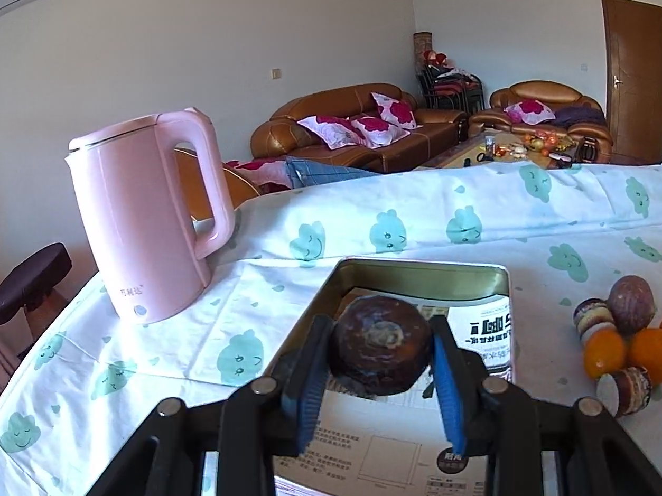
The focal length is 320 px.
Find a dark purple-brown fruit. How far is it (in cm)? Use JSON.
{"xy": [381, 344], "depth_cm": 10.0}
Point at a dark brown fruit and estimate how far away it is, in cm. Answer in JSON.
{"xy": [630, 299], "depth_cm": 19.7}
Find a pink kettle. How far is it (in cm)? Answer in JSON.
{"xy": [149, 251], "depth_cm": 27.5}
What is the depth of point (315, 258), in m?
0.38
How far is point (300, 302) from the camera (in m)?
0.30
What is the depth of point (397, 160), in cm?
229.1
